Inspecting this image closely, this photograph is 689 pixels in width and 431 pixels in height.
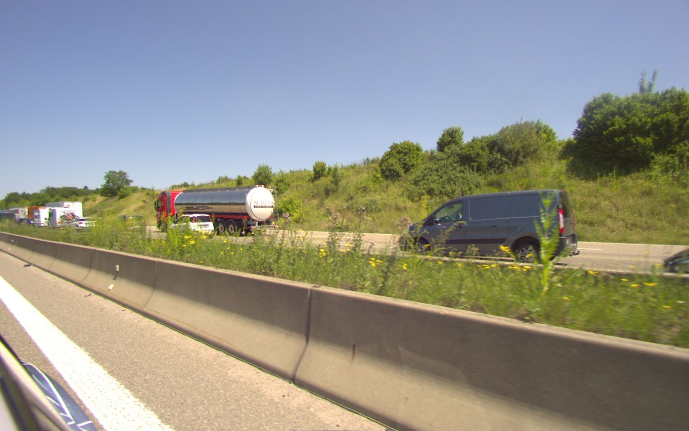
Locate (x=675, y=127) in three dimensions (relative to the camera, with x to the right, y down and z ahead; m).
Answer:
(21.00, -5.23, 22.33)

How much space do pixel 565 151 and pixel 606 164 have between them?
4.38 metres

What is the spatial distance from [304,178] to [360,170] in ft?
29.6

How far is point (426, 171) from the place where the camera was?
33454 mm

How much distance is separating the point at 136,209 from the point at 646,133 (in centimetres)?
8343

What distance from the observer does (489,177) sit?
29.4 m

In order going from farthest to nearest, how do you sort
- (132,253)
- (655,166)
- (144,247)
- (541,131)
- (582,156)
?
(541,131)
(582,156)
(655,166)
(144,247)
(132,253)

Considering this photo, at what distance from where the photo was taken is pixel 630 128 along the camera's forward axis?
76.5 feet

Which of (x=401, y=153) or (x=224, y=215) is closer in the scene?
(x=224, y=215)

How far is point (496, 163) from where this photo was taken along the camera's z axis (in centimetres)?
2962

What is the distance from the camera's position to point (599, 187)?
23174 millimetres

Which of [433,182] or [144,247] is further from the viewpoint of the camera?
[433,182]

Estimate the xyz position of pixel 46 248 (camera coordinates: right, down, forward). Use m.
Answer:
(-8.98, 1.01, 10.99)

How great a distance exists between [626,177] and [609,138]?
9.84 ft

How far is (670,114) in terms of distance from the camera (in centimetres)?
2241

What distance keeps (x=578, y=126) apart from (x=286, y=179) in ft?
107

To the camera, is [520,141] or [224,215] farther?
[520,141]

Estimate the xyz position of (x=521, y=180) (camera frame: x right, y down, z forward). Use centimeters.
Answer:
(1372, -244, 2694)

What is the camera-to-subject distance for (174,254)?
24.4ft

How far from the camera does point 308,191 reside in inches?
1682

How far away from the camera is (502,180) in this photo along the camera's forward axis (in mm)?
27568

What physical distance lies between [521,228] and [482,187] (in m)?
20.9

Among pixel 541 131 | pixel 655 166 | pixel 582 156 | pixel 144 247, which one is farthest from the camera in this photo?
pixel 541 131
